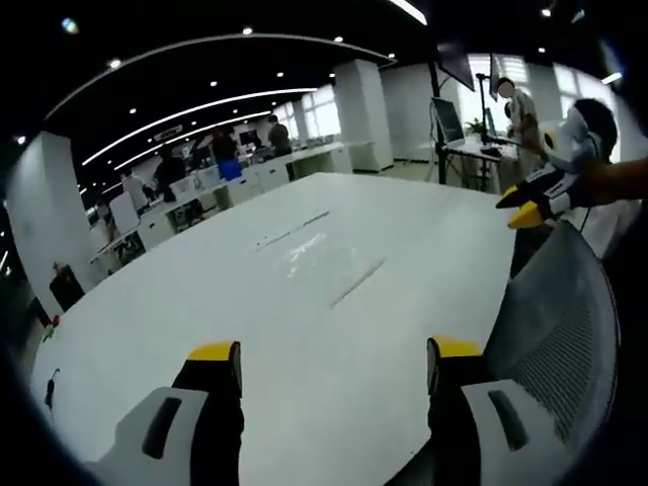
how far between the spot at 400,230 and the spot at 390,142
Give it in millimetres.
5166 mm.

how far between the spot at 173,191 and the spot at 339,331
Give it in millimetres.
2672 mm.

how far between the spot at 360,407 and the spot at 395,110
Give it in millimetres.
5815 mm.

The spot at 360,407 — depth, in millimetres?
198 mm.

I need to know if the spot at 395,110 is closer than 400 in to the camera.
Yes.

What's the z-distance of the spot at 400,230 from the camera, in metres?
0.540 m.

